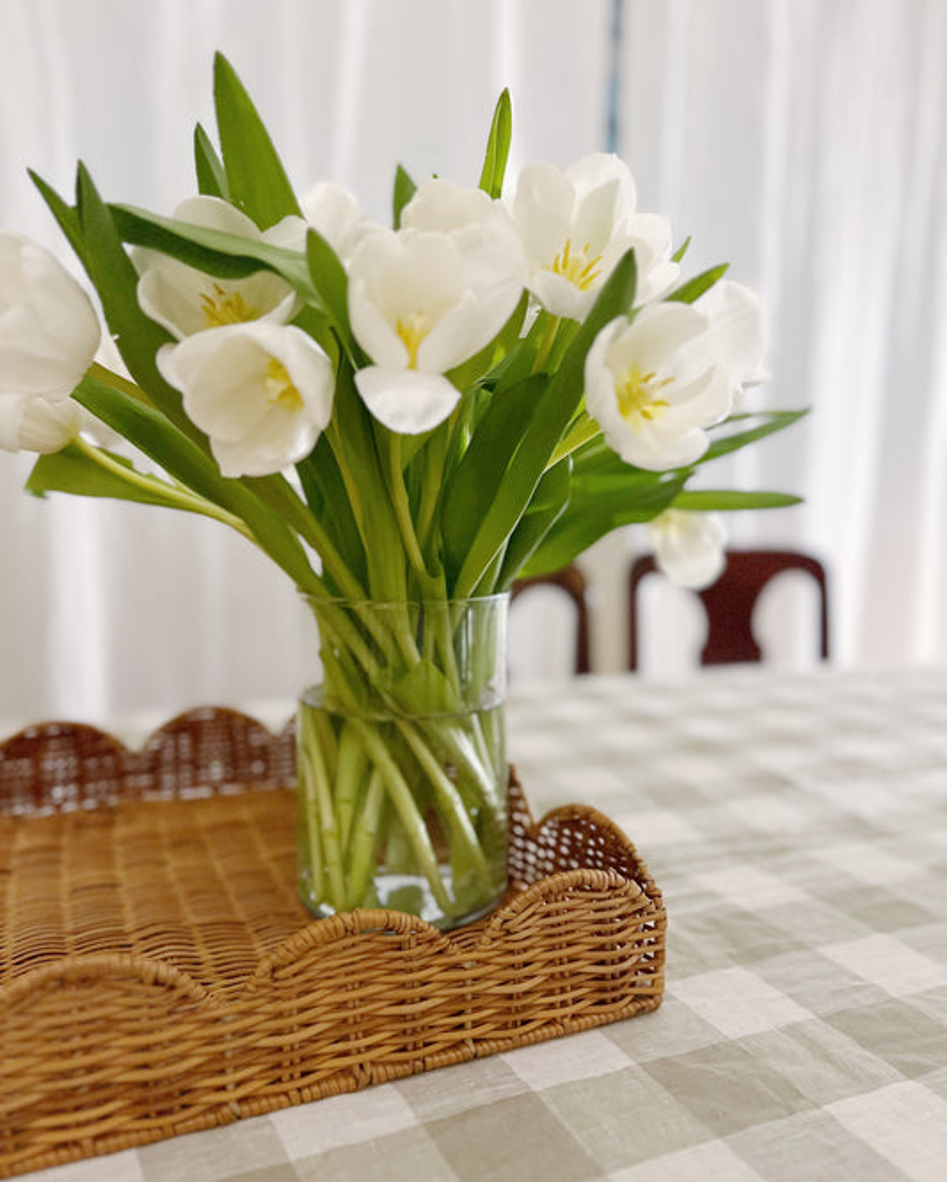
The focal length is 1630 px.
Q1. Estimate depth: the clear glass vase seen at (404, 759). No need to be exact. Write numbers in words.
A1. Eighty-four centimetres.

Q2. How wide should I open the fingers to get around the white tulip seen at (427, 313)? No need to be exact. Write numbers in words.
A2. Seven centimetres.

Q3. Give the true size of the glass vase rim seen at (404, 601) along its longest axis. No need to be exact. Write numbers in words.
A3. Ten centimetres.

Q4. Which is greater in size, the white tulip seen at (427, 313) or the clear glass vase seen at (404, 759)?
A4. The clear glass vase.

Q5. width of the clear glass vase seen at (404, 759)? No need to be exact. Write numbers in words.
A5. Eleven centimetres.

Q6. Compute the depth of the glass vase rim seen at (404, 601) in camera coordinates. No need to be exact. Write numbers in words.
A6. Eighty-one centimetres.

